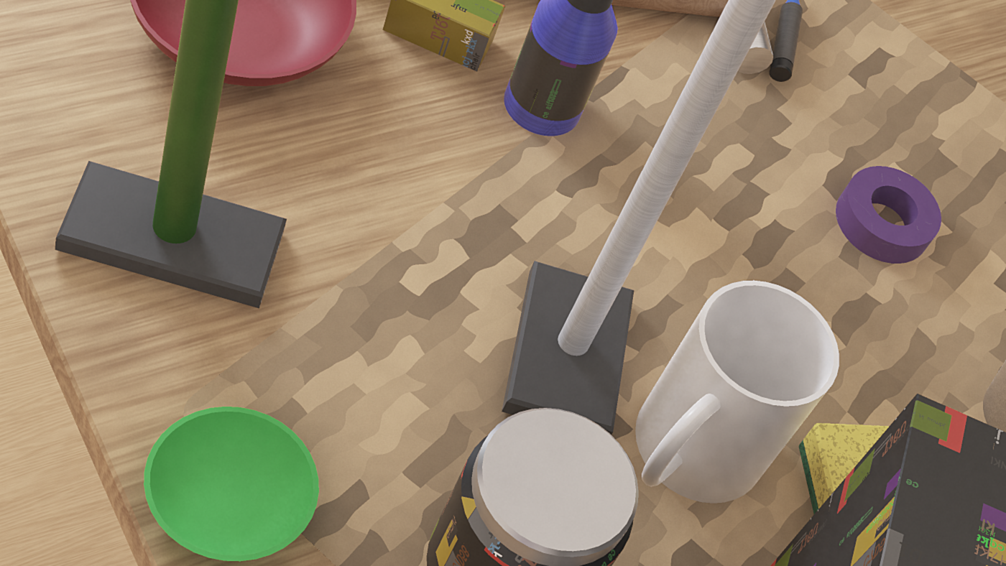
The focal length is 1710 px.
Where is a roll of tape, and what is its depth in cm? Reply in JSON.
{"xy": [880, 231], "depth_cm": 107.9}
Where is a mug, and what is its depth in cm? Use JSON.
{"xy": [722, 413], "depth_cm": 88.6}
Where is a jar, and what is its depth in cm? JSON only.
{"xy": [539, 496], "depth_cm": 80.5}
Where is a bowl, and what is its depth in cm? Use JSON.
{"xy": [231, 483], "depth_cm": 88.0}
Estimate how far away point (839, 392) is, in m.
1.021
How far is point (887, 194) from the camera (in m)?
1.111
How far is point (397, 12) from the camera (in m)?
1.081
